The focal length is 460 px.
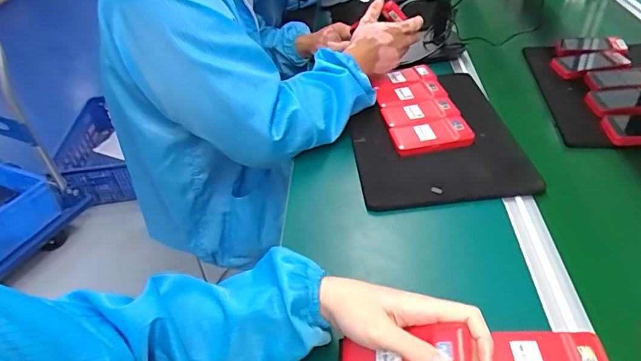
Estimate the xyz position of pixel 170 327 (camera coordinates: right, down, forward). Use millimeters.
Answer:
(-137, 134, 418)

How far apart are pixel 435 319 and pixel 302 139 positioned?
0.386 m

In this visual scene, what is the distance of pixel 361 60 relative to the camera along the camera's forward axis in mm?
817

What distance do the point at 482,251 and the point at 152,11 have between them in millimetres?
559

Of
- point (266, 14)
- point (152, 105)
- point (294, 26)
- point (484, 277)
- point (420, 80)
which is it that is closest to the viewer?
point (484, 277)

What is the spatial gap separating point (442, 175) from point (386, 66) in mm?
263

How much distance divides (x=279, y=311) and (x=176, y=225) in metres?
0.549

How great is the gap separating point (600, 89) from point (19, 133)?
5.379 ft

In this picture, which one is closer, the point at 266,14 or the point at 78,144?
the point at 266,14

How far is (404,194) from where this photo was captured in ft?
2.100

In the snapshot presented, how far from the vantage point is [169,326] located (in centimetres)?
41.6

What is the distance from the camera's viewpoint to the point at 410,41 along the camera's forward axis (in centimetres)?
82.4

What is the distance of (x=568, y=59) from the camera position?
88.1 cm

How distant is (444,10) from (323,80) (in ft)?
1.293

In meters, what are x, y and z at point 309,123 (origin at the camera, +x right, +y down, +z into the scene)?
(-0.017, -0.087, 0.704)

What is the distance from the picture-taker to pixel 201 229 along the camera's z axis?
3.008 ft

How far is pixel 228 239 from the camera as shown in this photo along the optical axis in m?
0.937

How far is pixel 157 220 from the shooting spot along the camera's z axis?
983 millimetres

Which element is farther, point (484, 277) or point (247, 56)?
point (247, 56)

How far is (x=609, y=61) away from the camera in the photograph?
33.93 inches

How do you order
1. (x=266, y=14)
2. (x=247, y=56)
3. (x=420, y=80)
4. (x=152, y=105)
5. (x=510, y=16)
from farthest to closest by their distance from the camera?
(x=510, y=16) > (x=266, y=14) > (x=420, y=80) > (x=152, y=105) > (x=247, y=56)

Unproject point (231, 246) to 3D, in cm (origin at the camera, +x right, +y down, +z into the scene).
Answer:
(-18.2, 13.6, 94.2)

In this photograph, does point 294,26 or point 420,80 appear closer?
point 420,80
